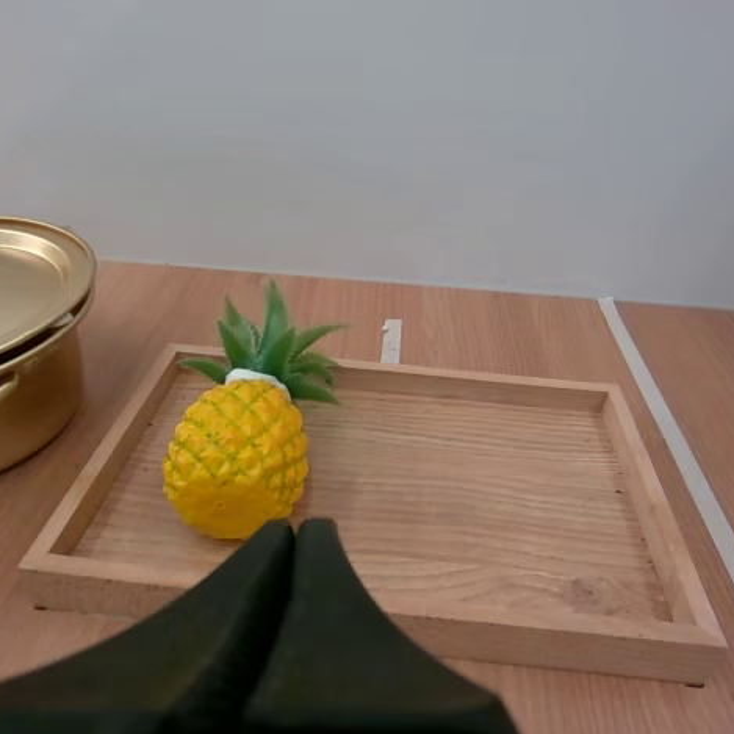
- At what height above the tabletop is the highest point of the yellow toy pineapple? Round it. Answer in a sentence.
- The top of the yellow toy pineapple is 0.07 metres above the tabletop.
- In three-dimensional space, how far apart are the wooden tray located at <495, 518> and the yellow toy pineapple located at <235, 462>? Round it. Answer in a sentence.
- Taking depth into account, the wooden tray located at <495, 518> and the yellow toy pineapple located at <235, 462> are 0.12 metres apart.
